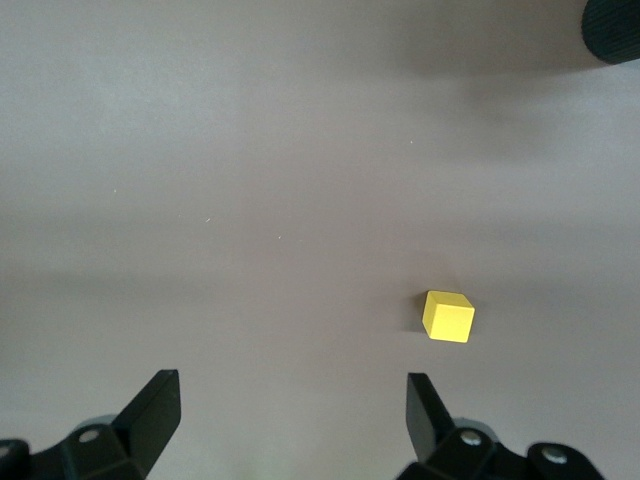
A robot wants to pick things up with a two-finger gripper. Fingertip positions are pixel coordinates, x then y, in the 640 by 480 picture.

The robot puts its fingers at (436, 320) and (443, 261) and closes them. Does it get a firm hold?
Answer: No

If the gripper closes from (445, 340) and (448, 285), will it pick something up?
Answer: Yes

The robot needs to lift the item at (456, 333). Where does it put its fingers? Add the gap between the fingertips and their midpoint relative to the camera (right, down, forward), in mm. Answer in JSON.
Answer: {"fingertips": [[442, 341], [452, 284]], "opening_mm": 85, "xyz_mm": [168, 97, 522]}

